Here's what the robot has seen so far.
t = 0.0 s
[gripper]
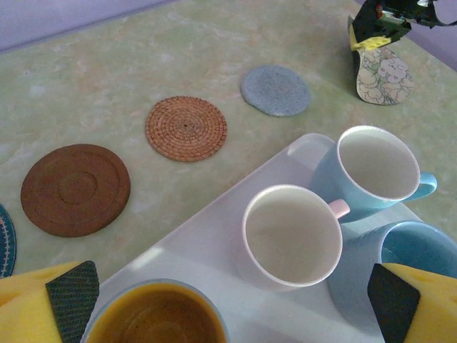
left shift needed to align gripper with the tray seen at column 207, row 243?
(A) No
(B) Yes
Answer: (B) Yes
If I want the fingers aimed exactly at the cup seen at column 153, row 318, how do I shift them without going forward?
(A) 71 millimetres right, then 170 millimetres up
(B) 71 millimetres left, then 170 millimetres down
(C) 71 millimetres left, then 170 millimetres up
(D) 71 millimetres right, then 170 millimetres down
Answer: (B) 71 millimetres left, then 170 millimetres down
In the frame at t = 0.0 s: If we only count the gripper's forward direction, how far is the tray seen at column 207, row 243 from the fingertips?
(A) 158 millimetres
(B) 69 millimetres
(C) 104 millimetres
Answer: (A) 158 millimetres
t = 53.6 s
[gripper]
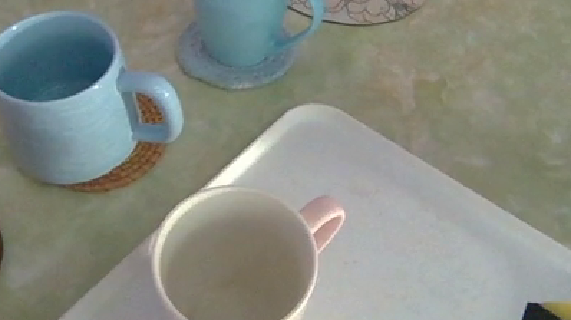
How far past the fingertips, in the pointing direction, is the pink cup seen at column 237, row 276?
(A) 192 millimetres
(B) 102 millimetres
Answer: (A) 192 millimetres
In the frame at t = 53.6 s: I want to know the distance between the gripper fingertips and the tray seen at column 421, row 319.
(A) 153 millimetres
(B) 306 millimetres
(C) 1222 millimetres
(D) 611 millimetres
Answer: (B) 306 millimetres
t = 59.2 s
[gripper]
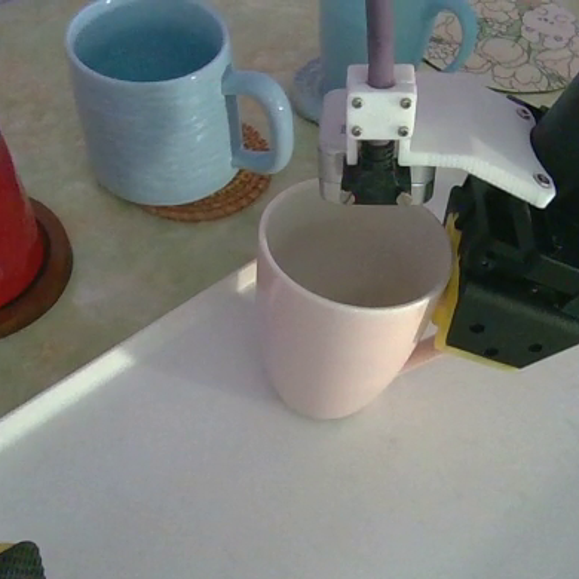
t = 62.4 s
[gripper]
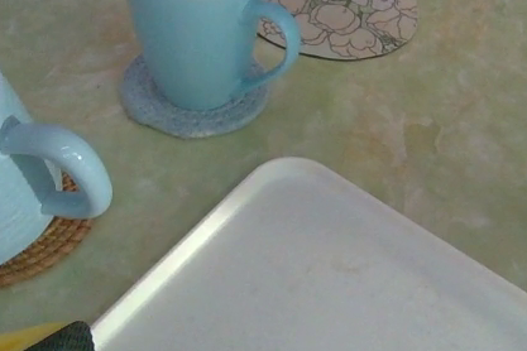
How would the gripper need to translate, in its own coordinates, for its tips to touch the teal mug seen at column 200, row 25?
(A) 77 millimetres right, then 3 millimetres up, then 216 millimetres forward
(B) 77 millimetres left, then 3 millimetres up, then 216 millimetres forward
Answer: (B) 77 millimetres left, then 3 millimetres up, then 216 millimetres forward
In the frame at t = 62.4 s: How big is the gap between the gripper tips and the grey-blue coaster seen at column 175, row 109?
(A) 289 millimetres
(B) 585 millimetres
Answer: (A) 289 millimetres
